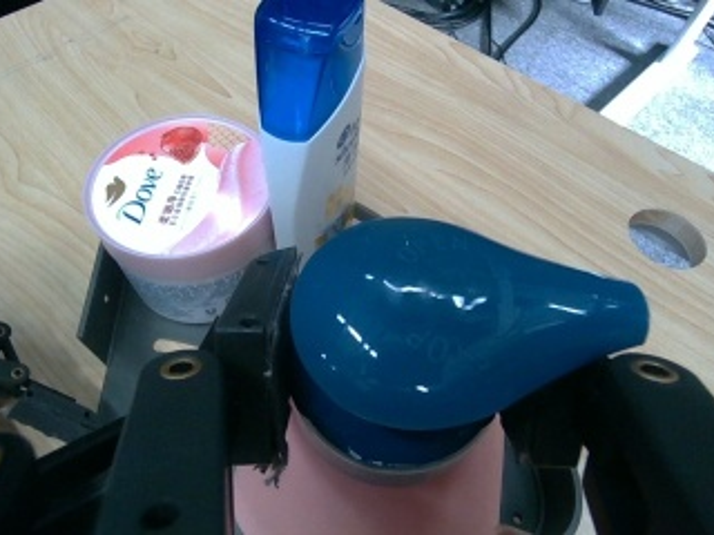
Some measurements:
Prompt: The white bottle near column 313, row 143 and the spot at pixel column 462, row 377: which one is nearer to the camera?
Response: spot at pixel column 462, row 377

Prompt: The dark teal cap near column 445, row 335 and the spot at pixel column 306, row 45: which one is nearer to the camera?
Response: dark teal cap near column 445, row 335

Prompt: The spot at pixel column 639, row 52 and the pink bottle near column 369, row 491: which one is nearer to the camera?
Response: pink bottle near column 369, row 491

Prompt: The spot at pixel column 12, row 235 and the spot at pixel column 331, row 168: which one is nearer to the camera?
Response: spot at pixel column 331, row 168

